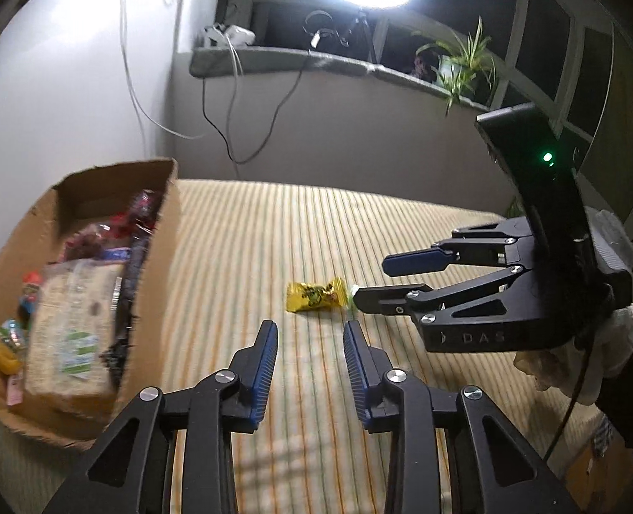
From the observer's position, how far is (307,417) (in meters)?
0.134

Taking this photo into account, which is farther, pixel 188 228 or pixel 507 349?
pixel 188 228

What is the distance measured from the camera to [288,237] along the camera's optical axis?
0.254 m

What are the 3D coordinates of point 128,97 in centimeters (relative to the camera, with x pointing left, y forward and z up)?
(32.6, 29.1, 28.4)

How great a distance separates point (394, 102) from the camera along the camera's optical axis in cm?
53.6

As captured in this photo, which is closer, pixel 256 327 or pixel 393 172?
pixel 256 327

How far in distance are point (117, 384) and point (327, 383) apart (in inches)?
5.09

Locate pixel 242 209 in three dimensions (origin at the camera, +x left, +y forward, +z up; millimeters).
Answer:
(83, 275, 53)

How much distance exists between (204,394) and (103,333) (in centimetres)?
10.0

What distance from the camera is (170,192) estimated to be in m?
0.183

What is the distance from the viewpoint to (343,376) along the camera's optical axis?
0.159 m

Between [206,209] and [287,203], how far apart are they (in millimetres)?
95

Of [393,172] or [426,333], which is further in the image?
[393,172]

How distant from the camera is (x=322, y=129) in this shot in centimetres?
57.6

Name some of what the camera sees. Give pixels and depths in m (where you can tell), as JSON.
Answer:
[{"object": "big pale cracker pack", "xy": [71, 331]}, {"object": "windowsill", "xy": [315, 64], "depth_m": 0.459}, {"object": "yellow snack packet", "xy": [314, 296], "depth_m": 0.198}, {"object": "plant", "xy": [461, 64]}, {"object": "cardboard box", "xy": [157, 251], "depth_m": 0.146}]

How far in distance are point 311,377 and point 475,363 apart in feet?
0.480

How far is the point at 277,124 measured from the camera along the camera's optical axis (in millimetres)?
555

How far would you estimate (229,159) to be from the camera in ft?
1.960
